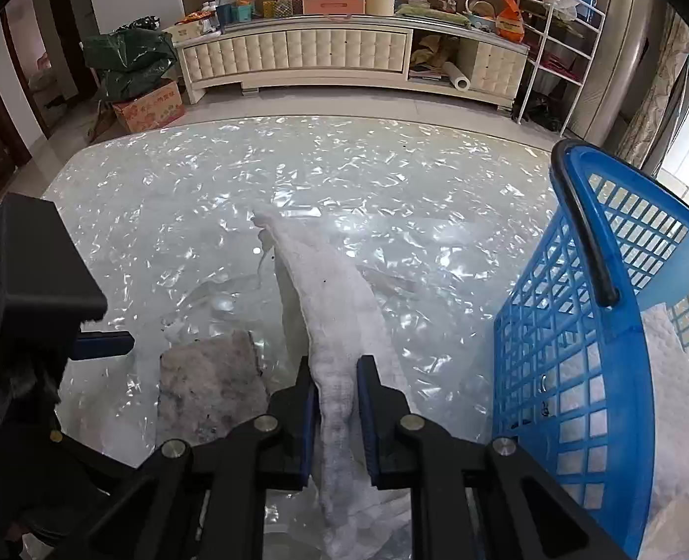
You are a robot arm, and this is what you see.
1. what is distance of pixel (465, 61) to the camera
About 1145 mm from the camera.
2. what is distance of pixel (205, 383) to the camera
About 158 mm from the camera.
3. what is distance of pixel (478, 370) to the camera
About 174 mm from the camera.
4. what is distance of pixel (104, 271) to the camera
About 212 mm from the camera.
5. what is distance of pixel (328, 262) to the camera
About 135 mm from the camera.
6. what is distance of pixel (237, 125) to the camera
About 327 mm from the camera.
